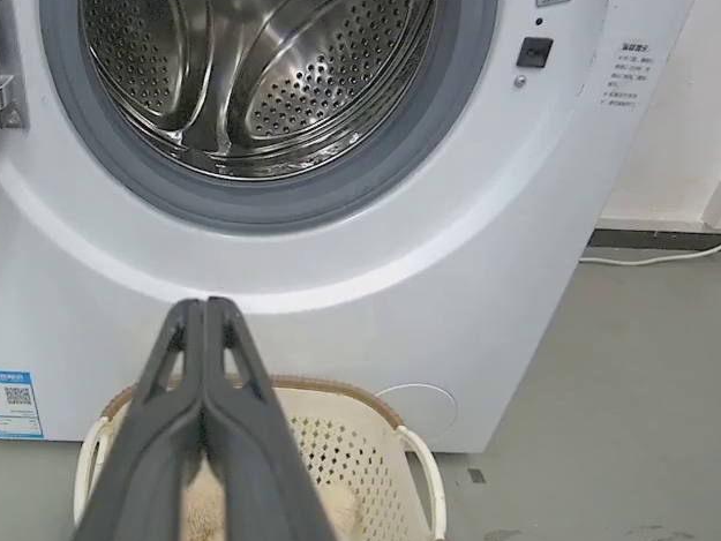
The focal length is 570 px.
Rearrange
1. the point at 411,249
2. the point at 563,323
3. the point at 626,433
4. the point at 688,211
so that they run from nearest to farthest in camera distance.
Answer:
the point at 411,249
the point at 626,433
the point at 563,323
the point at 688,211

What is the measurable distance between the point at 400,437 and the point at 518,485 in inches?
9.99

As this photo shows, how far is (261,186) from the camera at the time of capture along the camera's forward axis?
51.4 centimetres

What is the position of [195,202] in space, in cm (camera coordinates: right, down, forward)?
(-14.6, -6.1, 48.6)

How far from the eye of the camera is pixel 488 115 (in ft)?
1.62

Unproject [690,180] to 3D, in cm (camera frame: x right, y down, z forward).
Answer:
(61.5, -17.1, 123.9)

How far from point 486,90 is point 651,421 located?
0.61 m

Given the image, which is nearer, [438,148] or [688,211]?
[438,148]

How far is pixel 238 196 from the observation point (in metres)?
0.51

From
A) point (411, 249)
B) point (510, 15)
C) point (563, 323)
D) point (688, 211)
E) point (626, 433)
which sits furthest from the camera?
point (688, 211)

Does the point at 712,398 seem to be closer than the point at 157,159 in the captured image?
No

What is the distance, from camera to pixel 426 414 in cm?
66.3

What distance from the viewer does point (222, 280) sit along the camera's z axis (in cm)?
52.9

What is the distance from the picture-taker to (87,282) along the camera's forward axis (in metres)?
0.48

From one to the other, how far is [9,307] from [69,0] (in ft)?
0.94

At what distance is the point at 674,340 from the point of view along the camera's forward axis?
1054 millimetres

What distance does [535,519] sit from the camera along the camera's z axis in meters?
0.70

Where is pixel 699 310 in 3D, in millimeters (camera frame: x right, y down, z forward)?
(586, 73, 1147)

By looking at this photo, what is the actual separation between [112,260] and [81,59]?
0.593 ft

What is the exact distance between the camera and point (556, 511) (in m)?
0.72

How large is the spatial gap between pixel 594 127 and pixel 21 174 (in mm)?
469

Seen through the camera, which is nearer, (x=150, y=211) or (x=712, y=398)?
(x=150, y=211)

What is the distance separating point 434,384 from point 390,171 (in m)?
0.25
